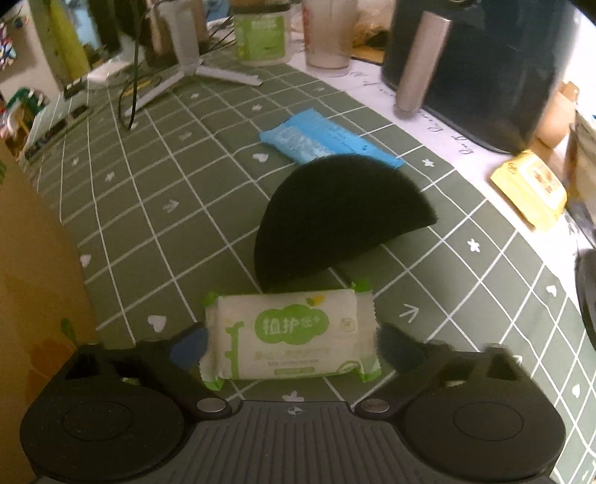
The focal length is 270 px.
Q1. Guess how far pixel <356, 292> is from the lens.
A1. ~17.2 cm.

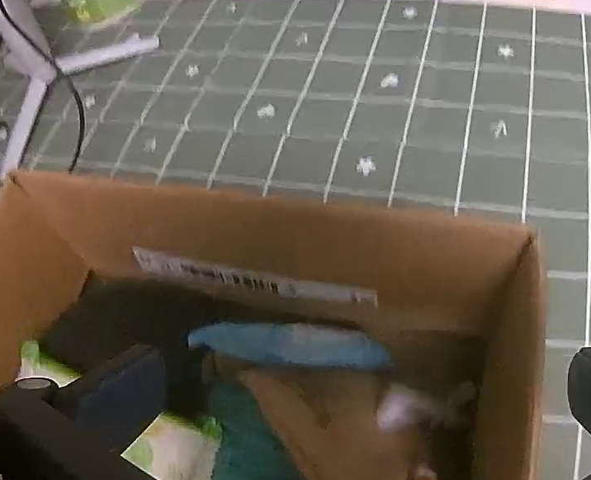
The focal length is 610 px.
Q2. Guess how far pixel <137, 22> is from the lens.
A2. ~64.8 cm.

